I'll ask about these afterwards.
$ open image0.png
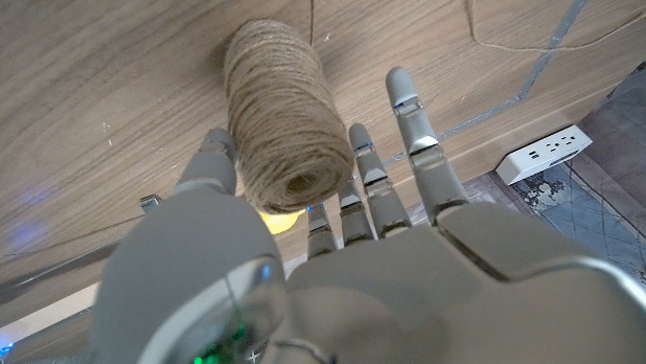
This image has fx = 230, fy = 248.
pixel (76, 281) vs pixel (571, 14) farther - Pixel (76, 281).
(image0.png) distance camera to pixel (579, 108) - 452 millimeters.
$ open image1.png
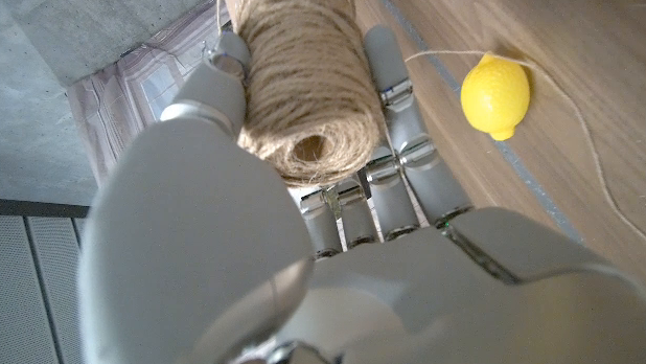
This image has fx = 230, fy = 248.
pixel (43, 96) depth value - 798 millimeters.
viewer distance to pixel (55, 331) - 947 millimeters.
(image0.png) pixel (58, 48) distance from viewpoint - 131 millimeters.
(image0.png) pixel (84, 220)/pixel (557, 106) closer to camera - Pixel (84, 220).
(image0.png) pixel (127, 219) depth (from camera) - 269 millimeters.
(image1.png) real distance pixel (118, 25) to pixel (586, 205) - 1199 millimeters.
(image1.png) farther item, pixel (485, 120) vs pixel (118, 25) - Pixel (118, 25).
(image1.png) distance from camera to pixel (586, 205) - 271 millimeters.
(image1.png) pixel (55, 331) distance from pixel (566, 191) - 1693 millimeters.
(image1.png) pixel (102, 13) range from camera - 715 millimeters.
